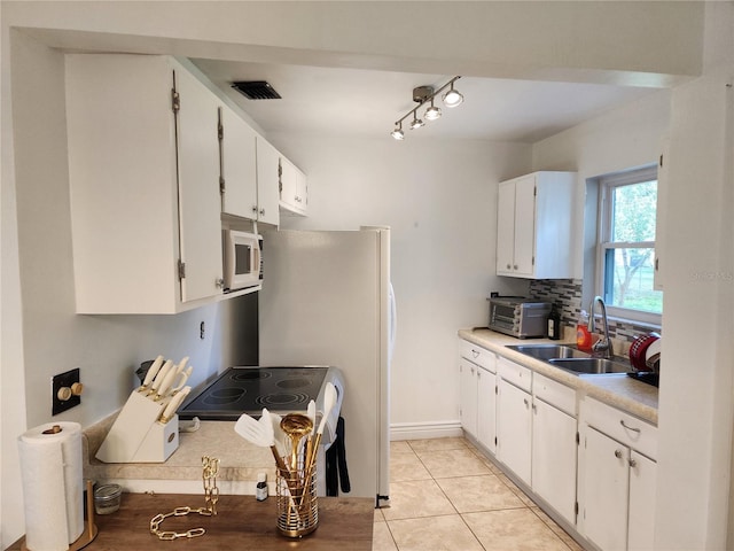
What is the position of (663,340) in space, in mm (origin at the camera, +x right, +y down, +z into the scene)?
(1142, 250, 1702)

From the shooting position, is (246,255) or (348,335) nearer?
(246,255)

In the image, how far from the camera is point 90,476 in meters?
1.38

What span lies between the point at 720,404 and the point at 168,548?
179cm

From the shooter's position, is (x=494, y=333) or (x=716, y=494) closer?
(x=716, y=494)

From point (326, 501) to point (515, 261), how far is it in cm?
273

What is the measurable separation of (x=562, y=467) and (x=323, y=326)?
1.59 m

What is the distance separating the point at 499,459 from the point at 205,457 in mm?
2474

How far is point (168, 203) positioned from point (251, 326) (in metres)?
2.13

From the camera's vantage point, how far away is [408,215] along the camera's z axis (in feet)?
12.4

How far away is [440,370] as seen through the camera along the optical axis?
152 inches

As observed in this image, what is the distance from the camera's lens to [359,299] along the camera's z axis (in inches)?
109

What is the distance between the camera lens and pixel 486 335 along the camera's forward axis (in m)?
3.57

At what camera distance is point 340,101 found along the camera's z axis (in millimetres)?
2793

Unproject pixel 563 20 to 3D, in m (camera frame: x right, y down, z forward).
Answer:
(0.62, -0.80, 1.39)

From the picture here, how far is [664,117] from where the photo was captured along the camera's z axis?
2.56m

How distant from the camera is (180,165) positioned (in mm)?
1362

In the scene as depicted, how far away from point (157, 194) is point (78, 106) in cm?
34

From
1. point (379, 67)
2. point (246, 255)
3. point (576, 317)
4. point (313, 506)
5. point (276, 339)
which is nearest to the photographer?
point (313, 506)

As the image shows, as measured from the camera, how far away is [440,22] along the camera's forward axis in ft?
4.38

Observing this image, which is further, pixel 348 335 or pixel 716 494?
pixel 348 335

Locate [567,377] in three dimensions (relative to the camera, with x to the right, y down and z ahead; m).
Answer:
(1.09, 0.55, 2.40)

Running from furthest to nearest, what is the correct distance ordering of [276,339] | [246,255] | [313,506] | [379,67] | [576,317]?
1. [576,317]
2. [276,339]
3. [246,255]
4. [379,67]
5. [313,506]
